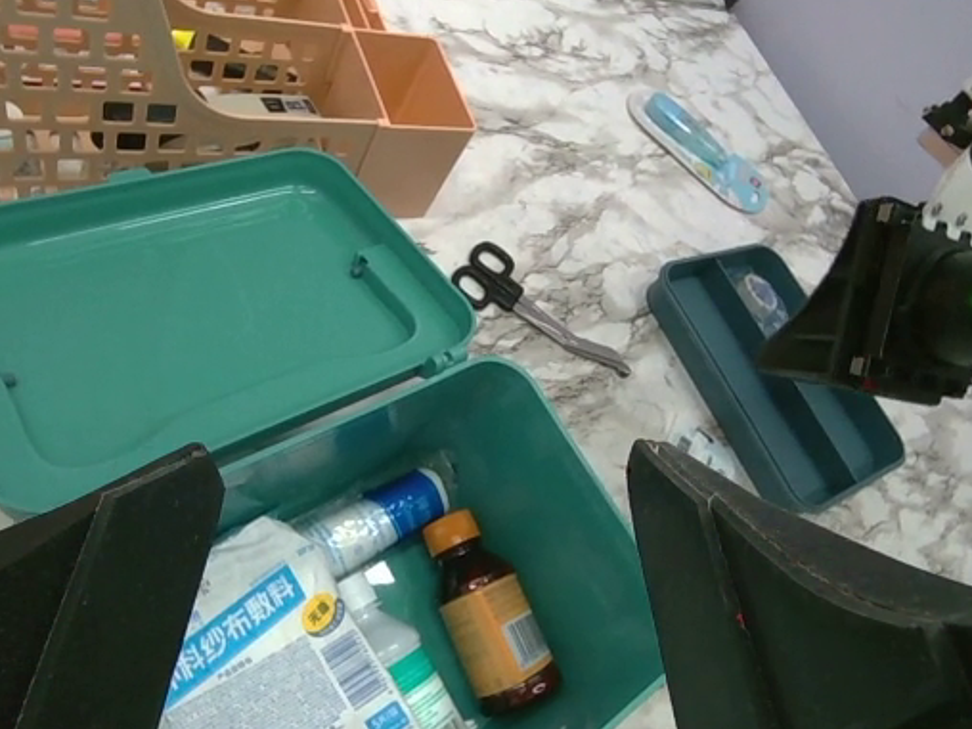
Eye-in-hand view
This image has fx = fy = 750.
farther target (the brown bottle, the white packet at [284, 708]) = brown bottle
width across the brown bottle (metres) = 0.04
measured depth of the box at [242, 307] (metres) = 0.35
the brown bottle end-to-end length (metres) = 0.10
